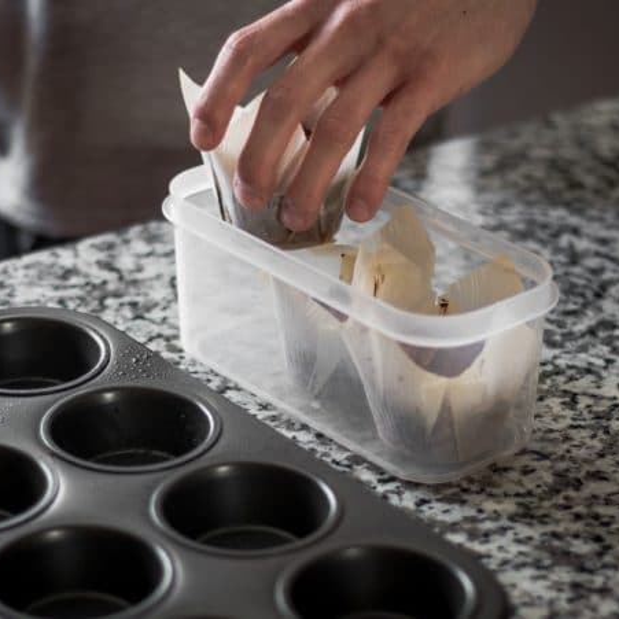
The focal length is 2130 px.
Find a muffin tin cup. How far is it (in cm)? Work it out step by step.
Position in the image: (246, 508)
Edges: (154, 508), (338, 509)
Apparent size = √((338 - 154)² + (509 - 508)²) = 184 px
Real size ≈ 7.1 cm
Distance from the camera = focal length · real size / apparent size = 2130 · 7.1 / 184 = 82.2 cm
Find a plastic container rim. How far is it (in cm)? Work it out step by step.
Position in the image: (363, 301)
Edges: (165, 216), (546, 312)
Apparent size = √((546 - 165)² + (312 - 216)²) = 393 px
Real size ≈ 15.6 cm
Distance from the camera = focal length · real size / apparent size = 2130 · 15.6 / 393 = 84.5 cm
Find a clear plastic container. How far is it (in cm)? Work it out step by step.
Position in the image: (364, 338)
Edges: (177, 266), (534, 404)
Apparent size = √((534 - 177)² + (404 - 266)²) = 383 px
Real size ≈ 15.5 cm
Distance from the camera = focal length · real size / apparent size = 2130 · 15.5 / 383 = 86.2 cm
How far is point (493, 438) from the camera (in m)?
0.864
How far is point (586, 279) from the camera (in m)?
1.049
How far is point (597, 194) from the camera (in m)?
1.165
